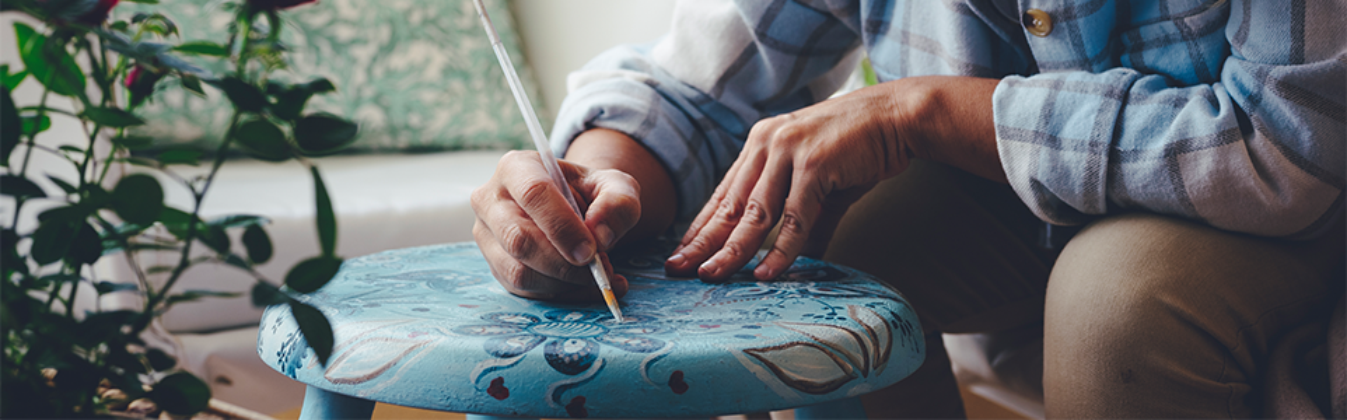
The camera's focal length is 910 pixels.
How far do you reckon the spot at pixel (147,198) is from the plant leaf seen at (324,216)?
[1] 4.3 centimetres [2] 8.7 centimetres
2
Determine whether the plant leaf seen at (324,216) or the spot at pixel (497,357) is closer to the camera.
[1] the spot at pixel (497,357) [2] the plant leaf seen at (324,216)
2
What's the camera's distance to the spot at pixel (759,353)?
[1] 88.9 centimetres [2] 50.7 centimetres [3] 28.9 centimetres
2
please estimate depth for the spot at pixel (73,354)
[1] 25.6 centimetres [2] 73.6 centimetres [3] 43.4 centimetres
3
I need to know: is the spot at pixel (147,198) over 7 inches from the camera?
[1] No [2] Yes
2
